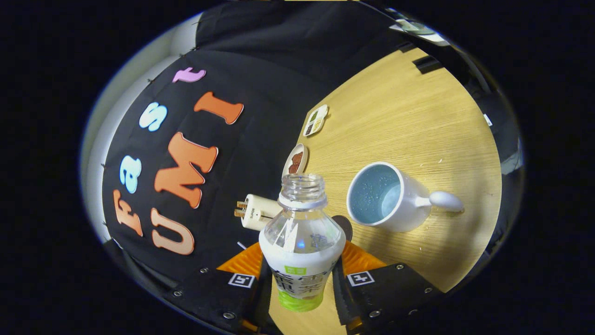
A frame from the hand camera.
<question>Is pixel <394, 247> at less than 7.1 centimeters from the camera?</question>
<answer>No.</answer>
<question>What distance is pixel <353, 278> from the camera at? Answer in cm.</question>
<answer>6.5</answer>
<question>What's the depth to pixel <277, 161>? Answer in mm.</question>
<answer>768</answer>
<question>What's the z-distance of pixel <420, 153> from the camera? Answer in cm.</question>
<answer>19.0</answer>
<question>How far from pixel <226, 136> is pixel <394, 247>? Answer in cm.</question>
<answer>80.5</answer>
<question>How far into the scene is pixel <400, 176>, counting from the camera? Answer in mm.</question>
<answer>105</answer>
